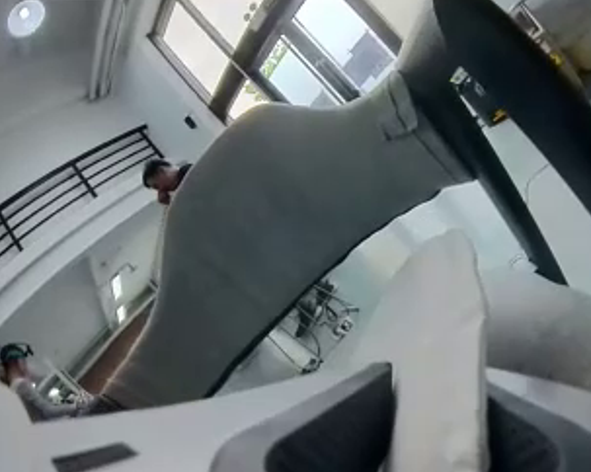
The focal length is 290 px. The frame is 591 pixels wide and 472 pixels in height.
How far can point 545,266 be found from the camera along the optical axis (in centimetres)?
20.2

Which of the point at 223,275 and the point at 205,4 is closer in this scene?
the point at 223,275

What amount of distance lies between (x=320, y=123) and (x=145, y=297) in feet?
27.22

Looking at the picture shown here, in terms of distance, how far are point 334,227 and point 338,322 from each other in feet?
4.00

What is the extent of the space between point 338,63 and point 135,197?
10.912 ft

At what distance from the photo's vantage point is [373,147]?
261 mm

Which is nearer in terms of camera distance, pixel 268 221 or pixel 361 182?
pixel 361 182

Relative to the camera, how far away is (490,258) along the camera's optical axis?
2.970ft

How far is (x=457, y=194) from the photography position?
5.483ft

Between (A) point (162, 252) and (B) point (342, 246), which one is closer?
(B) point (342, 246)

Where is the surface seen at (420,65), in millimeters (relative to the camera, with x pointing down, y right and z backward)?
(-110, 72, -158)

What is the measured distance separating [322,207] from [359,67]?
10.369 feet

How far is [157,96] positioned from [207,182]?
4954 mm

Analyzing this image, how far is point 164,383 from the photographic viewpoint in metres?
0.37

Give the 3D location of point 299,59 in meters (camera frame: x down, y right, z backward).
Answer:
(-2.033, -0.068, -3.209)

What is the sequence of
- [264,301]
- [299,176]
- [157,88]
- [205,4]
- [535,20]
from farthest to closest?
[157,88] → [205,4] → [535,20] → [264,301] → [299,176]

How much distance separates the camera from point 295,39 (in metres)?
3.12

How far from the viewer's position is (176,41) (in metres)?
4.18

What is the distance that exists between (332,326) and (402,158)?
1422 millimetres

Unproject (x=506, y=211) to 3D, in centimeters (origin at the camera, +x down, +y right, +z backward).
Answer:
(-1.9, 16.3, -19.0)

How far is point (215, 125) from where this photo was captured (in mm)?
4262

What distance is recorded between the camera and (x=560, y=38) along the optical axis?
1.25 metres

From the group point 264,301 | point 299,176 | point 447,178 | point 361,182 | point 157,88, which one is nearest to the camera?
point 447,178
